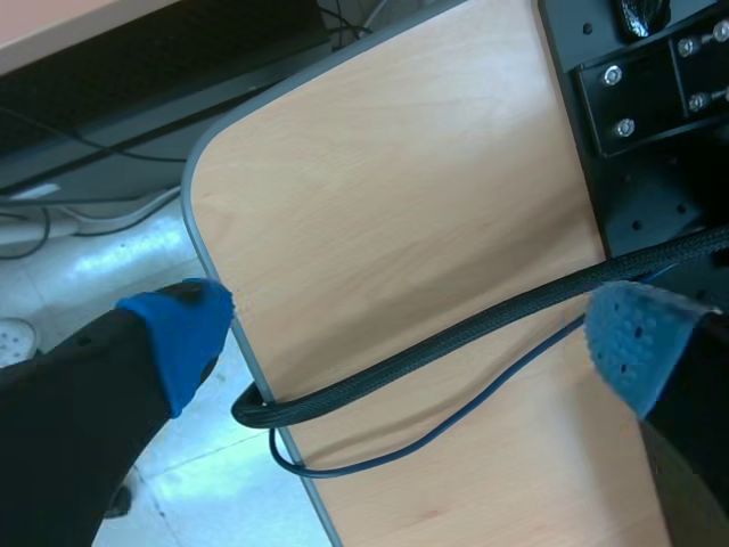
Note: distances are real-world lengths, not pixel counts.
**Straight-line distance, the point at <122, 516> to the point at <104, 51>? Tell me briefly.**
Roughly 40.2 in in a straight line.

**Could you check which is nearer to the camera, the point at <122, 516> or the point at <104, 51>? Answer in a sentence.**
The point at <104, 51> is the nearer one.

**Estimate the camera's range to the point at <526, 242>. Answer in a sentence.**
It's about 11.1 in away.

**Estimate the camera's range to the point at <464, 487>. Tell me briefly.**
Estimated at 12.4 in.

